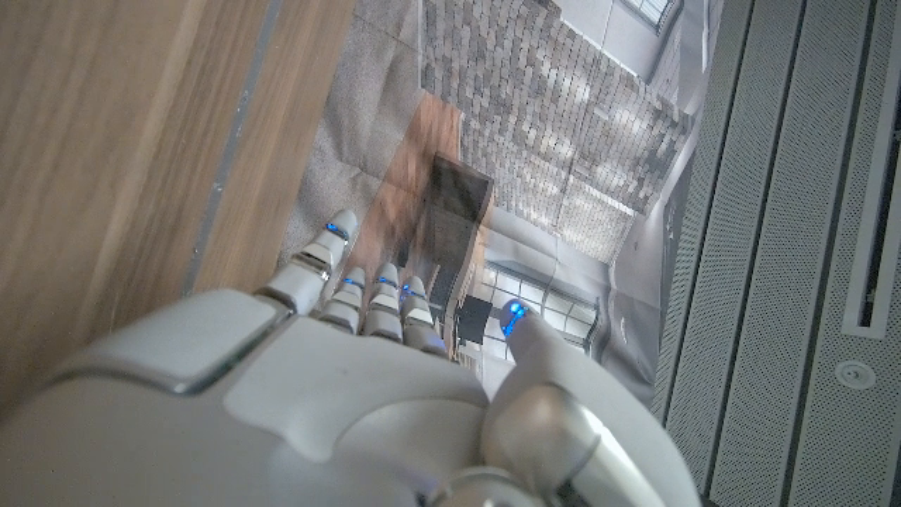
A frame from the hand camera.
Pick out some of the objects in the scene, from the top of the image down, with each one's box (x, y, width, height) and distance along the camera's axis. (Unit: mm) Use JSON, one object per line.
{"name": "grey perforated metal panel", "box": [710, 0, 159, 506], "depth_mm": 1109}
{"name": "grey perforated metal panel", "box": [667, 0, 137, 492], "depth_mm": 1293}
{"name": "grey perforated metal panel", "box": [652, 0, 100, 421], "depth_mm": 1441}
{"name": "wooden panel", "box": [194, 0, 161, 290], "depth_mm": 308}
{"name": "wooden panel", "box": [76, 0, 193, 337], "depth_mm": 167}
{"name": "wooden panel", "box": [348, 93, 112, 184], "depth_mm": 540}
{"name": "window", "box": [473, 265, 124, 96], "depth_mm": 659}

